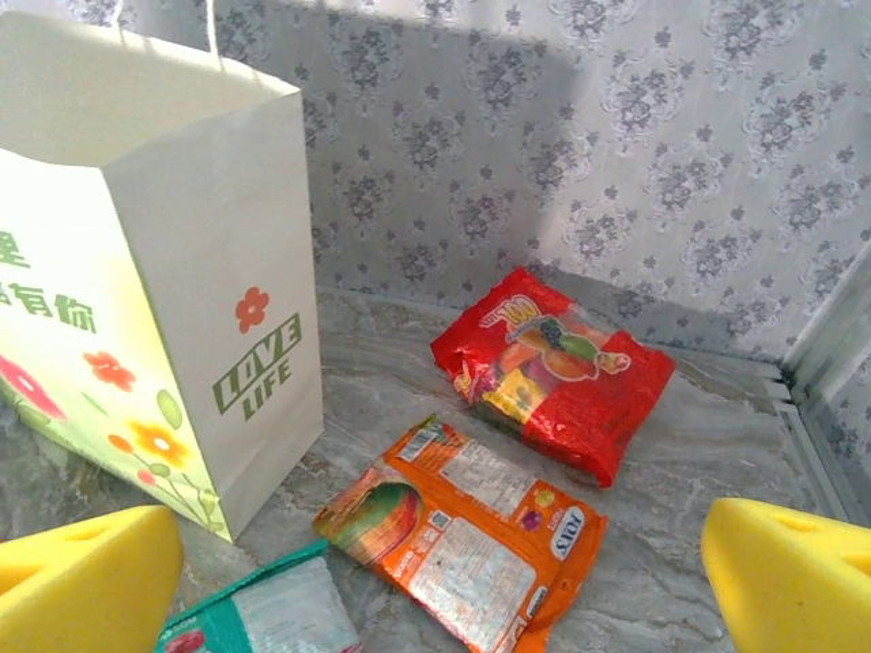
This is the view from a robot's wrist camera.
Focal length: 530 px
If the picture loses rows of pixels from its top, does the orange packet at pixel (463, 529) outlast the red packet at pixel (551, 367)?
Options: yes | no
yes
If you stood where the camera is, facing the same way, which way, left or right, would you turn your head to look straight at the bag at pixel (150, 245)?
Options: right | left
left
With the camera's leftward direction counted as positive, is the sideways correction the gripper needs to line up with the red packet at pixel (551, 367) positive or negative?
Options: negative | positive
negative
